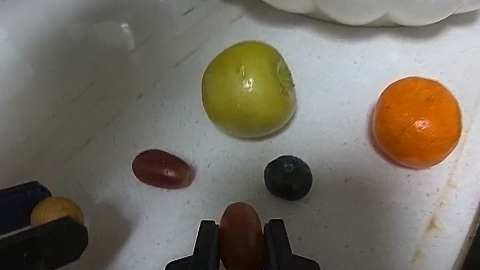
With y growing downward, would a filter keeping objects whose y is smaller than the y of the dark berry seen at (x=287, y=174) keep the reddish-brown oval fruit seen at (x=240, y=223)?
No

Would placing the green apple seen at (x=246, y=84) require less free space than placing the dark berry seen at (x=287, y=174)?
No

